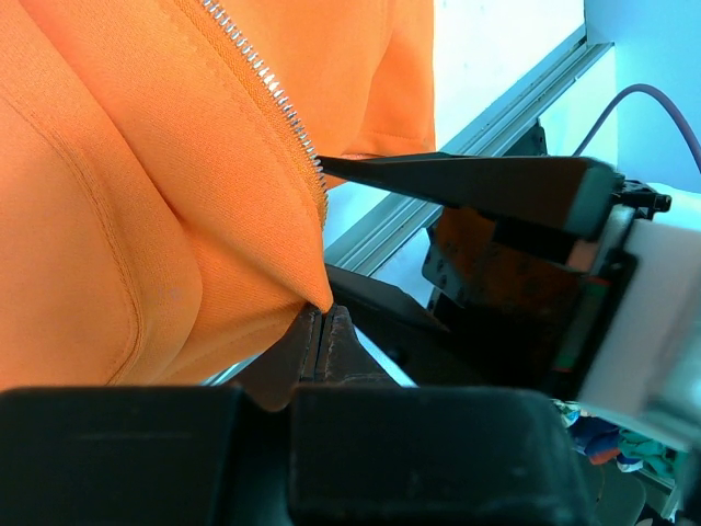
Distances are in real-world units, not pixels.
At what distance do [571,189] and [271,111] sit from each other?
89mm

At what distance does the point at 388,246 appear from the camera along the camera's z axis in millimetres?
383

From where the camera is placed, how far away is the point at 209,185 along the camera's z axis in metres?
0.129

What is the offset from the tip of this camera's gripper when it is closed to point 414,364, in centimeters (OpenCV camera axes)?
(3.2, 1.9, 0.9)

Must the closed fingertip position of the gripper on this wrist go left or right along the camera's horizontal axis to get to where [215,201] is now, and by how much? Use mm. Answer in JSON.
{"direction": "left", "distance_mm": 33}

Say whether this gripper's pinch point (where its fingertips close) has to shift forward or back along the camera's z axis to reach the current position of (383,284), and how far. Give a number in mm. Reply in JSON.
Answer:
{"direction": "forward", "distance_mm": 44}

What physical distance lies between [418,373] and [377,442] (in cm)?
13.1

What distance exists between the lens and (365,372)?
0.087 m

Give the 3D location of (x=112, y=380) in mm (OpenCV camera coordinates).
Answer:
(-77, 38, 142)

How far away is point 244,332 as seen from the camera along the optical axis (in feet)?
0.508

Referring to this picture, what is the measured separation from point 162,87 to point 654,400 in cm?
15.5

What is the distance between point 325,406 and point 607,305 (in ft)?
0.405

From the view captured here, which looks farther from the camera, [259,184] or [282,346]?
[259,184]

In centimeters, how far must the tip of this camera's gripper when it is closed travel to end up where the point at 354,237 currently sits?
21.1

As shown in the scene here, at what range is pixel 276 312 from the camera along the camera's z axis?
14.9 cm

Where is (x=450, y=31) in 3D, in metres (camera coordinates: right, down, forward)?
(0.092, -0.201, 0.363)

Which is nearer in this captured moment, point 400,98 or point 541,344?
point 541,344

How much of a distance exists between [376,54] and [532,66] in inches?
11.74

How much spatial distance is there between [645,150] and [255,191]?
2.215 ft

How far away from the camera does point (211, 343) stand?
6.22 inches

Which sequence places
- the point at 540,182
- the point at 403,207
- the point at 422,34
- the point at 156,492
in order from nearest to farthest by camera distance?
the point at 156,492
the point at 540,182
the point at 422,34
the point at 403,207

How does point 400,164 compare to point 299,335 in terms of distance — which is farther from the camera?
point 400,164

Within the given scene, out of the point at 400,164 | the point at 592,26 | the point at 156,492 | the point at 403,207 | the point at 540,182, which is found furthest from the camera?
the point at 592,26

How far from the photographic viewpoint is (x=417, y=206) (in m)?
0.401

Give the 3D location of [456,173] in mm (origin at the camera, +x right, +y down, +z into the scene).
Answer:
(40, -32, 149)

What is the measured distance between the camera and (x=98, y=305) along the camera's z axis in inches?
5.28

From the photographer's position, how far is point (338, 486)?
30 millimetres
